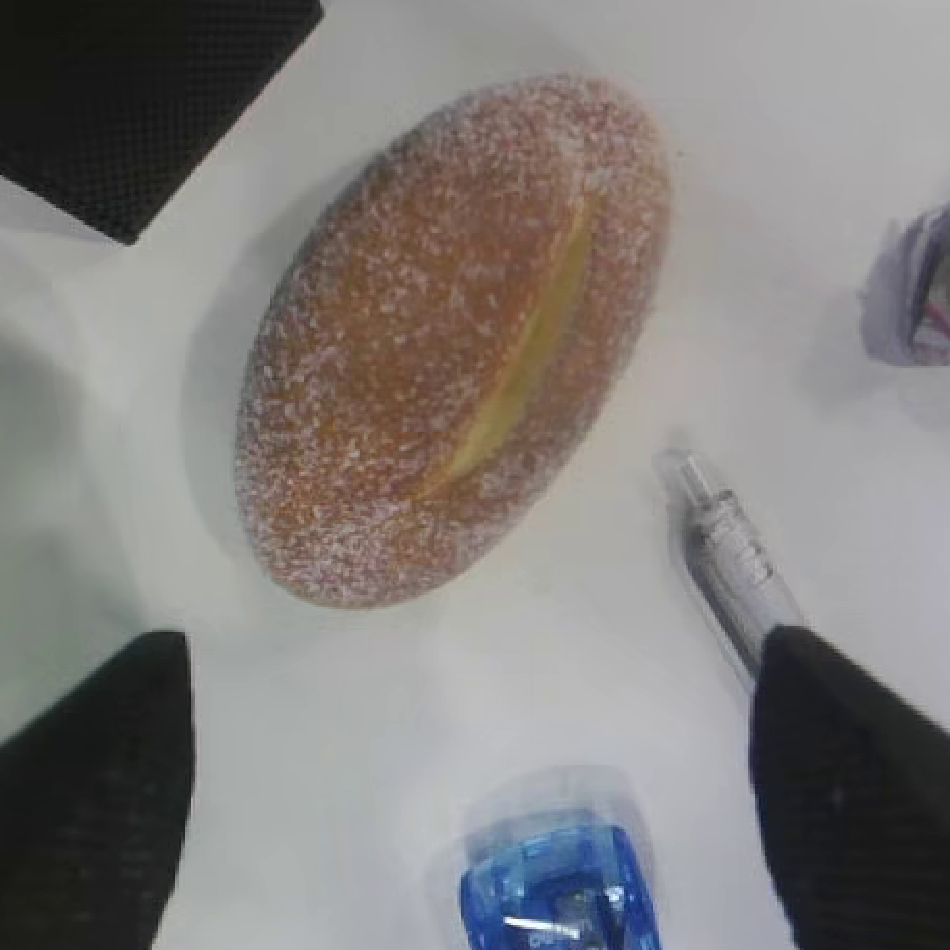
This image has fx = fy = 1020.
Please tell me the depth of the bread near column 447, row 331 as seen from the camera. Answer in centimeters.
16.5

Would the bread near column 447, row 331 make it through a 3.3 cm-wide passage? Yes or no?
No

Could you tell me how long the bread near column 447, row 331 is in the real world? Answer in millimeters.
107

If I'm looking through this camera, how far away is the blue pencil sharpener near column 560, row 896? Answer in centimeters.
20.0

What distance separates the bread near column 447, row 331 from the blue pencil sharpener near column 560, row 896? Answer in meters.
0.114

